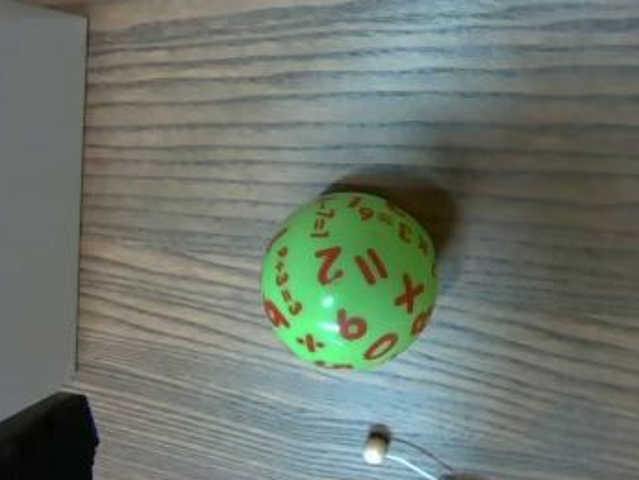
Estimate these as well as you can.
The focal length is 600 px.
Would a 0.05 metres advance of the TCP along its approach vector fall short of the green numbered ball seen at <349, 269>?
yes
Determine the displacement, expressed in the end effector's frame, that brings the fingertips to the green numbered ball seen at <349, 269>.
0.008 metres to the left, then 0.028 metres down, then 0.098 metres forward
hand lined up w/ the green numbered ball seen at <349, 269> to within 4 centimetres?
yes
